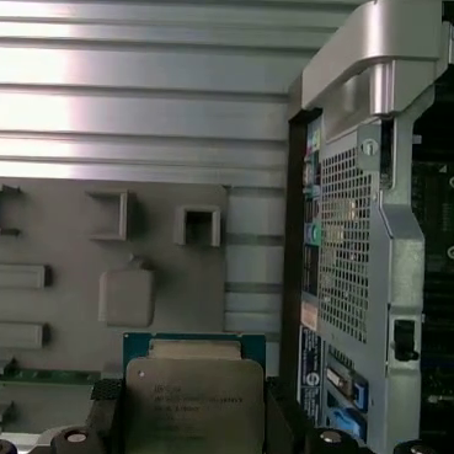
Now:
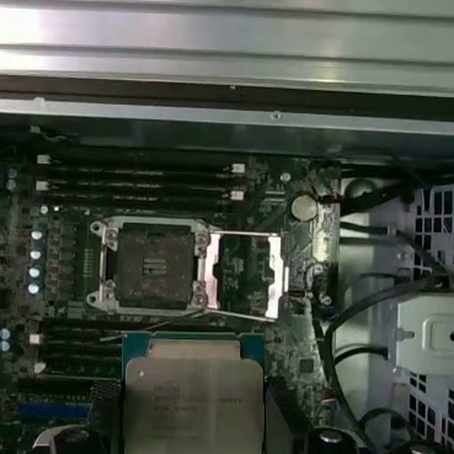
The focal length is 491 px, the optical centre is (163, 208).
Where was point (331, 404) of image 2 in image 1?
out of view
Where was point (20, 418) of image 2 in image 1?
hidden
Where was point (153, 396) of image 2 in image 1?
moved
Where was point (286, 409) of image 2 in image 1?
on the gripper
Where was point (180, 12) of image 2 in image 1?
out of view
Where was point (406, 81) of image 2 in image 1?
out of view
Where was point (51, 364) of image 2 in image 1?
hidden
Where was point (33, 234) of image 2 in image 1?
hidden
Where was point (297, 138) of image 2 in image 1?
out of view
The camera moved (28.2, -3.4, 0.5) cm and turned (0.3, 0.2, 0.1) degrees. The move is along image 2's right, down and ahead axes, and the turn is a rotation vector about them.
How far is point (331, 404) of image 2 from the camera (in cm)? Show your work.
Match in image 1: out of view, so can't triangulate
Estimated depth ~ 37.4 cm
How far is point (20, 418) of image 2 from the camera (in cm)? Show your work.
Match in image 1: hidden, so can't triangulate
Estimated depth ~ 37.5 cm
